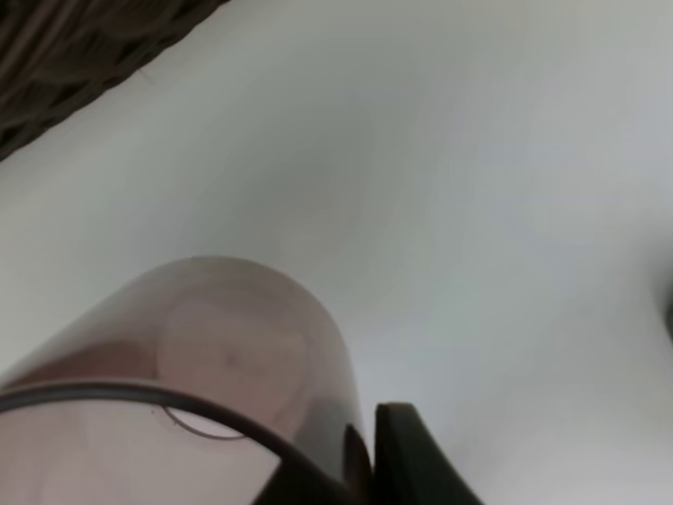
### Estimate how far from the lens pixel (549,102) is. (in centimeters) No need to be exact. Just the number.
22

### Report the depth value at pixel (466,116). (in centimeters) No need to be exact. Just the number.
22

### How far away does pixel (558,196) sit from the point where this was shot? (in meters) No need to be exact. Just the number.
0.22

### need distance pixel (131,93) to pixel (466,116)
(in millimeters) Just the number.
109

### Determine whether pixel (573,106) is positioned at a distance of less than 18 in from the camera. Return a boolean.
True

